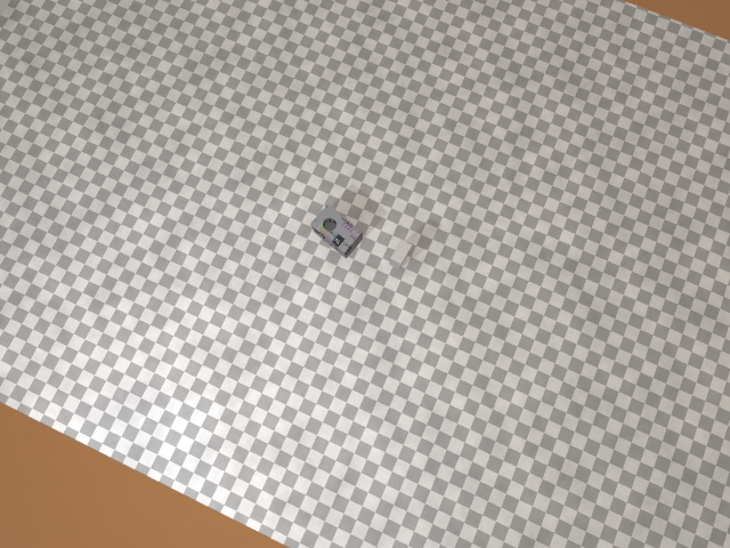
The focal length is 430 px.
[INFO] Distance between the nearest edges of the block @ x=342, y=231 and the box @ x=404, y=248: 62 mm
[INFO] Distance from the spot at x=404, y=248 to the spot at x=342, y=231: 106 mm
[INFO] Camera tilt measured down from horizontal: 81°
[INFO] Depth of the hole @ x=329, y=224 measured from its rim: 24 mm
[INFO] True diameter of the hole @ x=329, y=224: 23 mm
